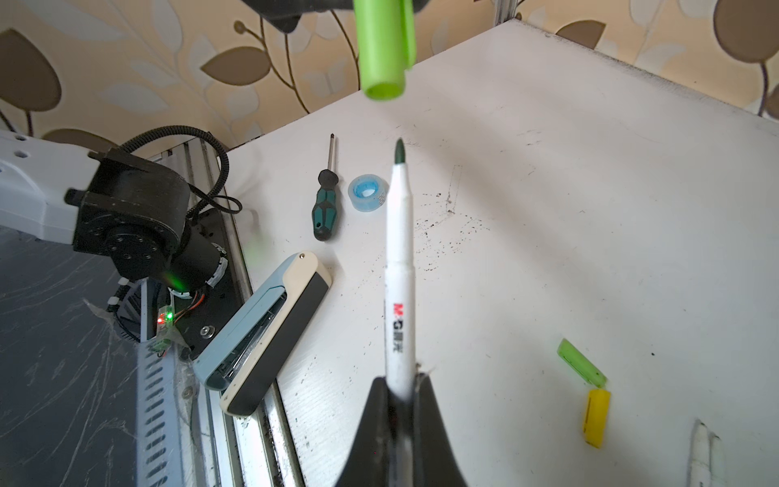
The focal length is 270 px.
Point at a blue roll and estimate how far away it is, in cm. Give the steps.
Pixel: (369, 186)
Edge pixels: (367, 174), (367, 211)
Span in the image = 211 - 174 = 37 px
Actual span: about 5.3 cm
Distance from the camera = focal length * actual span / span in the image = 270 * 5.3 / 37 = 38.7 cm
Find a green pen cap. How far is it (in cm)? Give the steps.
Pixel: (382, 17)
Edge pixels: (358, 50), (415, 46)
Span in the image = sqrt((415 - 358)^2 + (50 - 46)^2) = 57 px
Actual span: about 1.4 cm
Distance from the camera = focal length * actual span / span in the image = 270 * 1.4 / 57 = 6.6 cm
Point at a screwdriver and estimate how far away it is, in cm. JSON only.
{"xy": [323, 214], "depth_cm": 34.6}
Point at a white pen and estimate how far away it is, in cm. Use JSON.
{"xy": [699, 452], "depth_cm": 20.7}
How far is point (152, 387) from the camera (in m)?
0.281
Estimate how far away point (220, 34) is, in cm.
44.7
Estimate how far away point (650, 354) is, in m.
0.249
